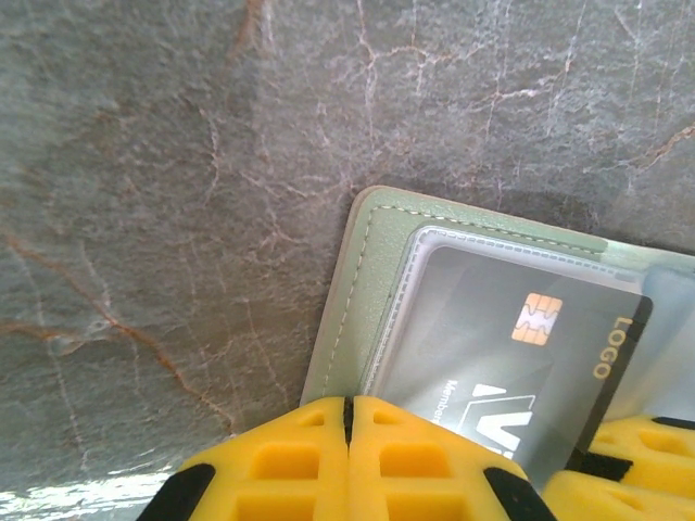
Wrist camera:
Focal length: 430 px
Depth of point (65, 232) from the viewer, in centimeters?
6.3 cm
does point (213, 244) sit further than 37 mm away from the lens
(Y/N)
Y
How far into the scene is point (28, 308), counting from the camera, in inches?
2.5 in
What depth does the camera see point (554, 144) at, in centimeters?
9.0 cm
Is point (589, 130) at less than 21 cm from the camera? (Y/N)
Y
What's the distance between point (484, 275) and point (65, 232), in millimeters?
75 mm
